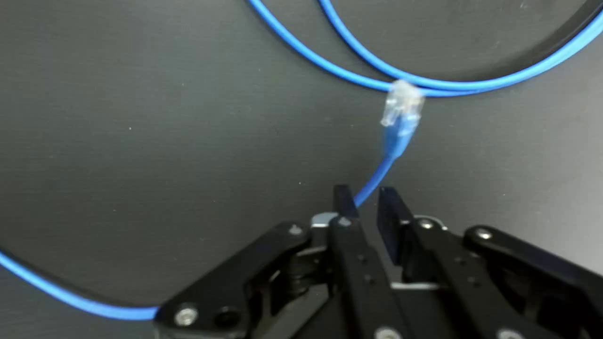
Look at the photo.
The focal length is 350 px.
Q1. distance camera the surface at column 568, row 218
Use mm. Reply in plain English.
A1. The estimated depth of the surface at column 568, row 218 from the camera is 297 mm.

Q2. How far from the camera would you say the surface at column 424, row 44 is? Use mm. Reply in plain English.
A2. The surface at column 424, row 44 lies at roughly 240 mm from the camera.

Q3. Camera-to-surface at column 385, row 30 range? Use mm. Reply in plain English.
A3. The range from the camera to the surface at column 385, row 30 is 236 mm.

